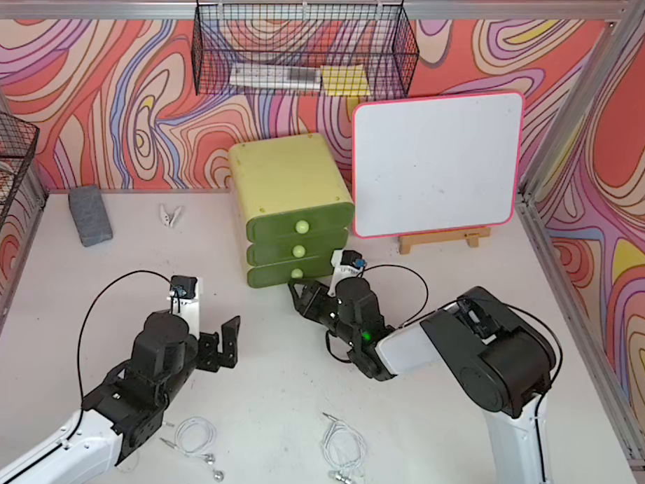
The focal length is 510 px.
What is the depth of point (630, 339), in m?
0.937
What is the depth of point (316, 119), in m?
1.120
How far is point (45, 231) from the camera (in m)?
1.184
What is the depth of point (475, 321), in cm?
63.7
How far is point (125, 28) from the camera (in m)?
0.960
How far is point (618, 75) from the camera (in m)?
0.961
